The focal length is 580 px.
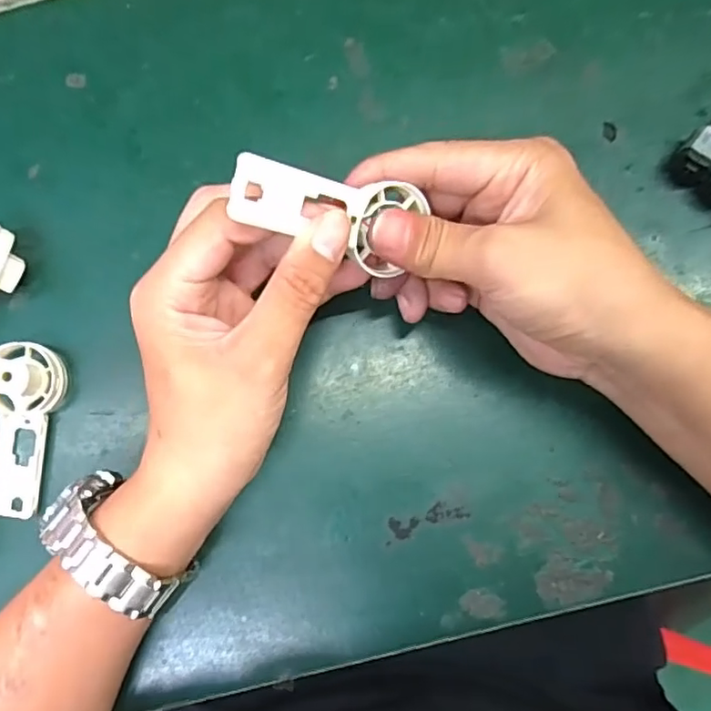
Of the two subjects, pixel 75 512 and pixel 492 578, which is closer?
pixel 75 512

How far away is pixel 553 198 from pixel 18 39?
0.308 m

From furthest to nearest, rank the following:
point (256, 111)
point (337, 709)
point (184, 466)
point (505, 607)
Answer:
point (337, 709) > point (256, 111) > point (505, 607) > point (184, 466)

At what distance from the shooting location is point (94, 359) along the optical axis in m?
0.321

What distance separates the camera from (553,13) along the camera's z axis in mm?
349

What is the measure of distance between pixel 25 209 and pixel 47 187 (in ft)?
0.058

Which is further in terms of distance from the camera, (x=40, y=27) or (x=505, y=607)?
(x=40, y=27)

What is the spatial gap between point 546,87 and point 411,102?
0.238 feet

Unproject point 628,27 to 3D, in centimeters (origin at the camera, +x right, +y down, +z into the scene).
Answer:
(14.6, -17.3, 34.7)

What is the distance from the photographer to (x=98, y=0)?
0.347 metres

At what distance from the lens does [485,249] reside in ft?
0.769

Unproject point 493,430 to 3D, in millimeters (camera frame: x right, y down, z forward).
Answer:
(75, 42, 315)

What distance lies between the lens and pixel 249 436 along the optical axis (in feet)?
0.769

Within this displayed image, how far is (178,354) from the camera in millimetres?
231

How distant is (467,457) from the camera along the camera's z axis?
1.023ft

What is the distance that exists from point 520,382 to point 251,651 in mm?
209

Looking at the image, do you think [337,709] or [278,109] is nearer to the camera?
[278,109]

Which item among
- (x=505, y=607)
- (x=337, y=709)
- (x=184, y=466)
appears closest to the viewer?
(x=184, y=466)

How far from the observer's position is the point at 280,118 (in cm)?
33.9

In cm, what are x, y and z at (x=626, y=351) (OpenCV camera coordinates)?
(10.9, 0.0, 24.1)

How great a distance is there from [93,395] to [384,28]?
0.258 meters

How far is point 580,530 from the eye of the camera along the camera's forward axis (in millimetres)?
309

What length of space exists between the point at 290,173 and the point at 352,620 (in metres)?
0.226
